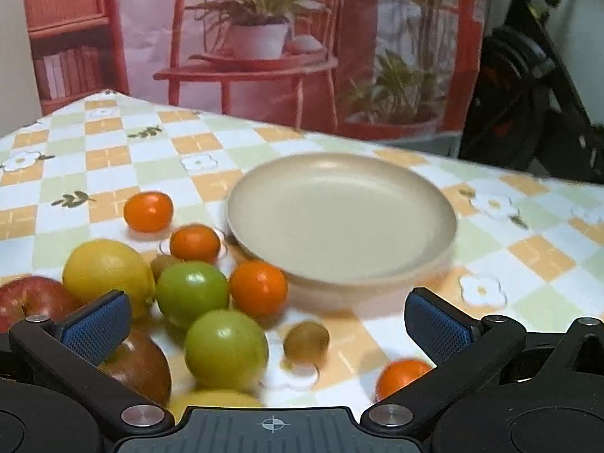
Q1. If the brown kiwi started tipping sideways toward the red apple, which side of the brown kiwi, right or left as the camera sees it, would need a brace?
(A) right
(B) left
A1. B

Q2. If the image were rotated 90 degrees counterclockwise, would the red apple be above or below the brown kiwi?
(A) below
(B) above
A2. A

